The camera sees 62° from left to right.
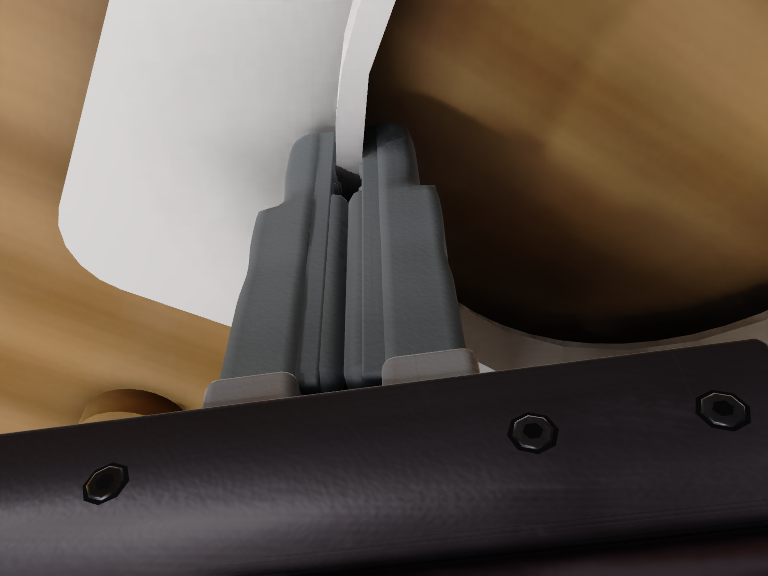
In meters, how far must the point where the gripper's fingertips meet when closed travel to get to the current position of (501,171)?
0.047

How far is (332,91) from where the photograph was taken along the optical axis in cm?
14.2

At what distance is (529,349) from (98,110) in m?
0.130

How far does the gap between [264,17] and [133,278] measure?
3.20 inches

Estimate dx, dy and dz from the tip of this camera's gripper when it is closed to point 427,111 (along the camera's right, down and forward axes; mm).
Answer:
(17, -21, 15)

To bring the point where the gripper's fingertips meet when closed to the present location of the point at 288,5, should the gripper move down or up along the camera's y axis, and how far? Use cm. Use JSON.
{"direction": "up", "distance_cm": 3.2}

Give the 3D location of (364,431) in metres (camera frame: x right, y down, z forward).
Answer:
(-0.002, 0.015, 0.065)

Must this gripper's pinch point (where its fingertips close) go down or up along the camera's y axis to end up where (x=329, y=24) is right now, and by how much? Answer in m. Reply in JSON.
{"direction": "up", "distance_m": 0.030}

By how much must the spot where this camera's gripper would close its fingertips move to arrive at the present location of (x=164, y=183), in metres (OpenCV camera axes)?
(-0.048, 0.000, 0.005)

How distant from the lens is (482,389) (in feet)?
0.219

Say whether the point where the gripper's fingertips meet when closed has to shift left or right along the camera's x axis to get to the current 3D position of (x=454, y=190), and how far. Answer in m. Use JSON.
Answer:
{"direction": "right", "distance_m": 0.026}

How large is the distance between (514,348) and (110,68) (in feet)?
0.415

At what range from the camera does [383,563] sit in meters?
0.056

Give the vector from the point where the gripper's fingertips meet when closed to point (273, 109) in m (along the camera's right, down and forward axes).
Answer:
(-0.019, -0.015, -0.007)

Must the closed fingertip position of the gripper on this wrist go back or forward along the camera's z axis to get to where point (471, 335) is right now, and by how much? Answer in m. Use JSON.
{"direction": "forward", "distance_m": 0.026}

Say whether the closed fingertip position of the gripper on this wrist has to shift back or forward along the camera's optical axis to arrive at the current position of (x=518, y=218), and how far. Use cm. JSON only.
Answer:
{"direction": "forward", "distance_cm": 3.7}

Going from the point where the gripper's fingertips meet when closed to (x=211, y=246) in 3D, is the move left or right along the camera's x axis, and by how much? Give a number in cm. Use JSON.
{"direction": "left", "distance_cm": 4.0}

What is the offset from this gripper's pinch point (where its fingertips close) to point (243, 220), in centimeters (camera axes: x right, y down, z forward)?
(-3.0, 0.8, 1.2)

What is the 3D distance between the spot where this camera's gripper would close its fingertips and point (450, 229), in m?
0.047

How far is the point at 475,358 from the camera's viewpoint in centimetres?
8.2
